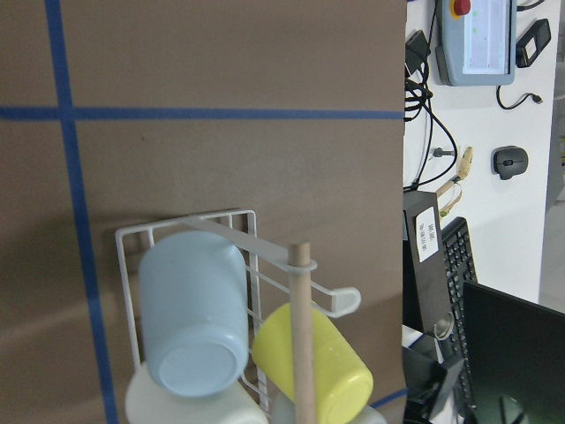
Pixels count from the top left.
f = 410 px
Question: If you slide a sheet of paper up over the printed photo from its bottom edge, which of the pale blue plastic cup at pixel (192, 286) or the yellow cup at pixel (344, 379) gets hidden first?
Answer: the yellow cup

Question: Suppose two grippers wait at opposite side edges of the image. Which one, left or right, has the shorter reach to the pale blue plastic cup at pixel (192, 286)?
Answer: left

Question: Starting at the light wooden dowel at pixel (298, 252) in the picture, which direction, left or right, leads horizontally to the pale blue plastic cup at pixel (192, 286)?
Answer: left

